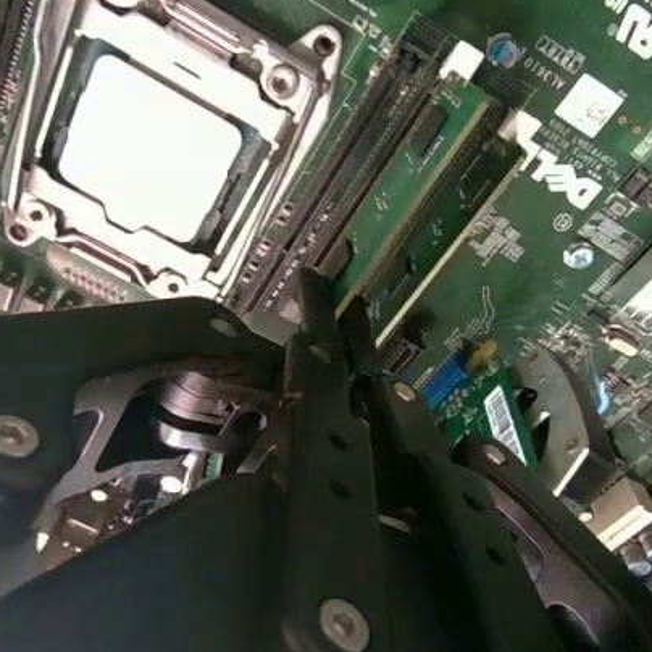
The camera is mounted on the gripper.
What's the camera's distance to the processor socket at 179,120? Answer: The depth is 17.0 centimeters.
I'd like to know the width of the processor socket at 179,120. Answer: 7.1 centimeters wide.
